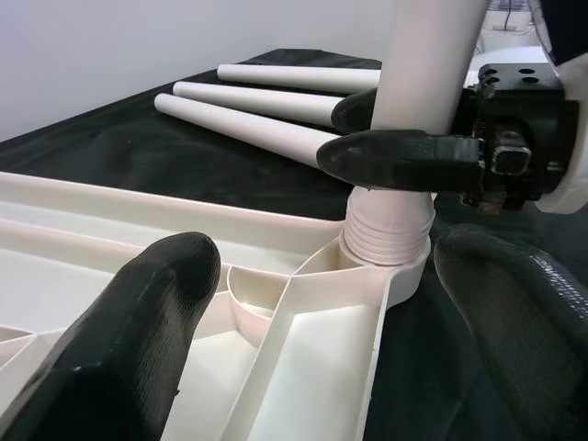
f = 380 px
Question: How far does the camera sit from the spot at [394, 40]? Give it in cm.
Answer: Approximately 17.0 centimeters.

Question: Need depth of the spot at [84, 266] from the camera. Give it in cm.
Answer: Approximately 26.0 centimeters.

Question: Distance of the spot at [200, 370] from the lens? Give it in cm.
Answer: Approximately 19.4 centimeters.

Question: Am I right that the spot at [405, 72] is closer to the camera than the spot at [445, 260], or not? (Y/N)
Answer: N.

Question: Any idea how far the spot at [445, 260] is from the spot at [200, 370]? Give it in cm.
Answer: Approximately 14.8 centimeters.

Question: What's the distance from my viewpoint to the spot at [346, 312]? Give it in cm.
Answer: Approximately 20.9 centimeters.

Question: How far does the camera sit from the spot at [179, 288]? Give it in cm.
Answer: Approximately 7.5 centimeters.

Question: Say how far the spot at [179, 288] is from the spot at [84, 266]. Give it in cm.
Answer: Approximately 22.5 centimeters.

